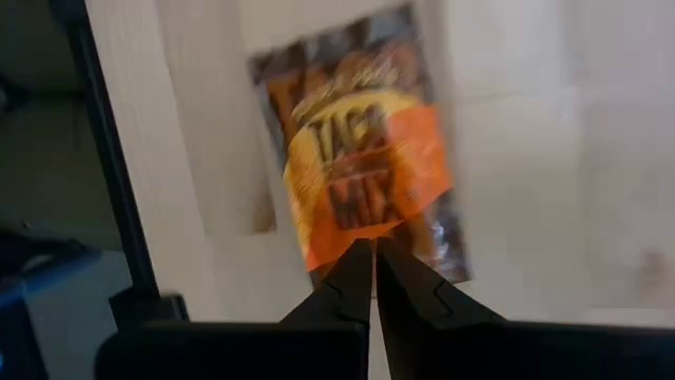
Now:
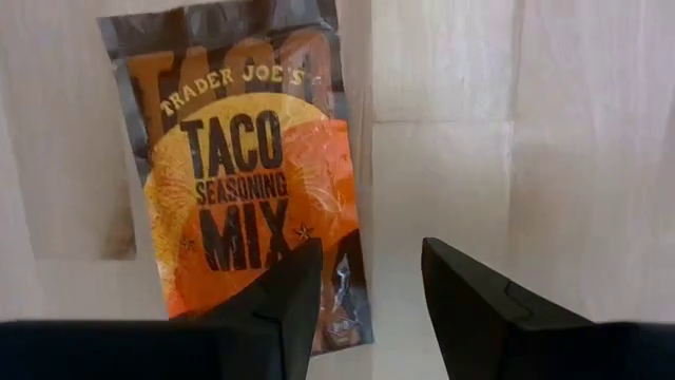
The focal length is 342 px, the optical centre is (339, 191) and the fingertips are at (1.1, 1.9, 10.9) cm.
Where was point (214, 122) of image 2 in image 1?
[333, 119]
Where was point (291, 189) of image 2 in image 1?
[395, 162]
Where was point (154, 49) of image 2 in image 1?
[284, 72]
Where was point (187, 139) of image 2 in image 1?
[313, 134]
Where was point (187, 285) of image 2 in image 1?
[321, 244]
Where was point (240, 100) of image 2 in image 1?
[351, 99]
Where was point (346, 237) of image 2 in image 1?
[442, 195]
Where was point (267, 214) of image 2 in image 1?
[379, 183]
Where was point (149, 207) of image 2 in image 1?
[288, 189]
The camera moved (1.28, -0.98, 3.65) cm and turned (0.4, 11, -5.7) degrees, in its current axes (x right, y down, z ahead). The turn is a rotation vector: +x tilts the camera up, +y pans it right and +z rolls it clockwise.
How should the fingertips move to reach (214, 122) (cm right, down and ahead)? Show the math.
Match in image 1: (333, 119)
Lens distortion: small
With the camera's turn undone = (333, 119) rotated by (-0.4, -11, 5.7) degrees = (274, 117)
Shift in x = 274 - 214 = 60 px
Pixels from centre = 274 - 339 = -65 px
Depth = (focal length × move right - pixels from centre × move ahead) / shift = (342 × 1.28 - (-65) × 3.65) / 60 = (437.76 - (-237.25)) / 60 = 675.01 / 60 = 11.3 cm
Right of the camera = (x - centre x) × depth / focal length = (214 - 339) × 11.3 / 342 = -4.1 cm
Down from the camera = (y - centre y) × depth / focal length = (122 - 191) × 11.3 / 342 = -2.3 cm
Offset = (right, down, depth) - fingertips = (-4.1, -2.3, 11.3) - (1.1, 1.9, 10.9) = (-5.2, -4.2, 0.4) cm
Between the fingers? no
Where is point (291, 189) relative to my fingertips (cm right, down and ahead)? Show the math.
Match in image 1: (395, 162)
Lens distortion: small
With the camera's turn undone = (395, 162) rotated by (-0.4, -11, 5.7) degrees = (331, 167)
Shift in x = 331 - 291 = 40 px
Pixels from centre = 331 - 339 = -8 px
Depth = (focal length × move right - pixels from centre × move ahead) / shift = (342 × 1.28 - (-8) × 3.65) / 40 = (437.76 - (-29.2)) / 40 = 466.96 / 40 = 11.7 cm
Right of the camera = (x - centre x) × depth / focal length = (291 - 339) × 11.7 / 342 = -1.6 cm
Down from the camera = (y - centre y) × depth / focal length = (189 - 191) × 11.7 / 342 = -0.1 cm
Offset = (right, down, depth) - fingertips = (-1.6, -0.1, 11.7) - (1.1, 1.9, 10.9) = (-2.7, -2.0, 0.8) cm
Between the fingers? maybe
